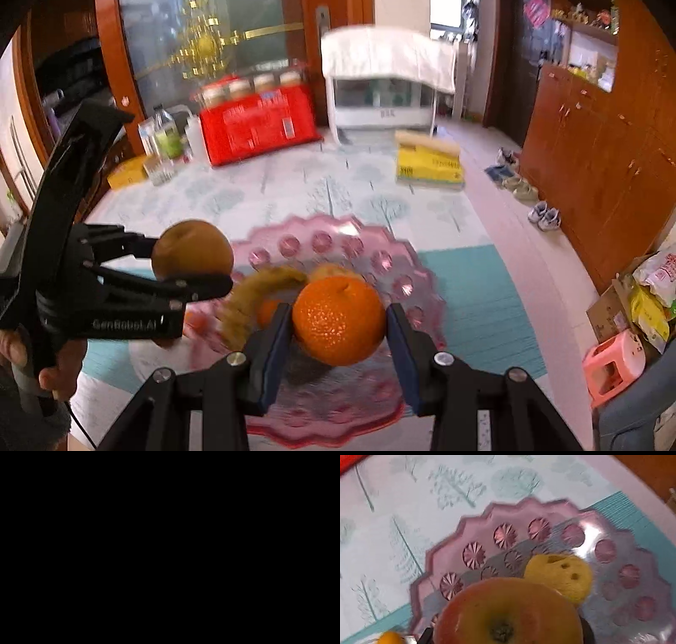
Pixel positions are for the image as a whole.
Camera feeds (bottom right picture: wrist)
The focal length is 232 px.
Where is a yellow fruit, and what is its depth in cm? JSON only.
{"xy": [558, 578], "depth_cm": 20.5}
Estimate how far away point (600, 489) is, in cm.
38.2
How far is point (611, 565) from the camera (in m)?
0.257
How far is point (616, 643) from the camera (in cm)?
23.0
